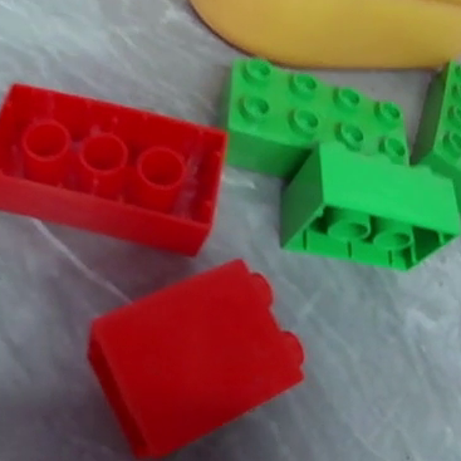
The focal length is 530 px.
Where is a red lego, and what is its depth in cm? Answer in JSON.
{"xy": [194, 354], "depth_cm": 11.2}
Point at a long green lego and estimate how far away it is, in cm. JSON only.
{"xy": [353, 206], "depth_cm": 13.4}
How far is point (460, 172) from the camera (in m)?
0.167
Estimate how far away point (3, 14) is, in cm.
16.9
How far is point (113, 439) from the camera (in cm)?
13.2
